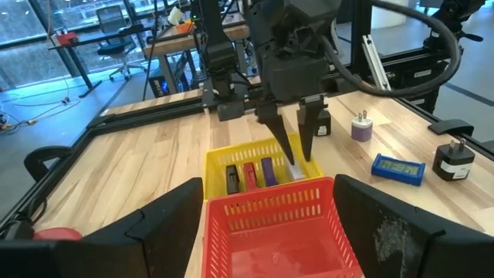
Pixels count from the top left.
Input: Identify which of the yellow tray at pixel (245, 153) and the red tray at pixel (275, 236) is farther from the gripper's fingertips.
Output: yellow tray
Input: As seen in the frame, should the red tray at pixel (275, 236) be carried up or down to reach the black plug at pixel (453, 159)?
Output: up
Input: Which way along the left-right axis of the frame is the hand from the black plug?
Output: left
Input: Would the fingertips go beyond being level with the black plug if the gripper moved 8 centimetres the way it points? Reply YES or NO.
Output: NO
